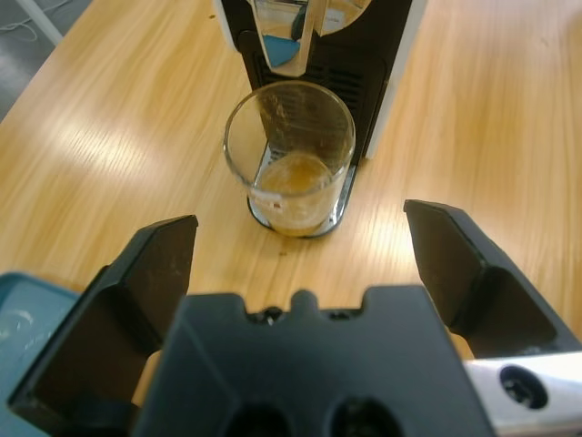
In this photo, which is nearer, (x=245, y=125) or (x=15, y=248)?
(x=245, y=125)

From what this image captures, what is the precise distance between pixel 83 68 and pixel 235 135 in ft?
1.008

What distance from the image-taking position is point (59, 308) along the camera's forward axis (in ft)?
0.759

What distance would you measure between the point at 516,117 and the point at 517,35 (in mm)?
122

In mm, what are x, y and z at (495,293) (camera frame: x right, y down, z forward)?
(55, 16, 74)

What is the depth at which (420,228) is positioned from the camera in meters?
0.106

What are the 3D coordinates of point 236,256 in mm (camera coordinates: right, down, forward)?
(-54, 18, 240)

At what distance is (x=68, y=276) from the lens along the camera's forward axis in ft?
0.793

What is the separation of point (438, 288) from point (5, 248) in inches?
14.43

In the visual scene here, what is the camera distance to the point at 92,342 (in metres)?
0.065

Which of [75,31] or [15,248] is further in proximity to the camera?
[75,31]

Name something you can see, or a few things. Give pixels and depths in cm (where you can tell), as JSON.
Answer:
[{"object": "coffee", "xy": [293, 182], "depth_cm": 21.2}, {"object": "glass", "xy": [290, 155]}]

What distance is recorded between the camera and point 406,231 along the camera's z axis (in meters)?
0.239

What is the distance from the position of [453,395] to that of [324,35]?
155 millimetres

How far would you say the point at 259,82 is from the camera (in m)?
0.175

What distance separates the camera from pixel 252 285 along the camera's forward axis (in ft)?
0.761

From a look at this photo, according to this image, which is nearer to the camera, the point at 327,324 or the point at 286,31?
the point at 327,324

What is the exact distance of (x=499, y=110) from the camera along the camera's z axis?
0.270 metres
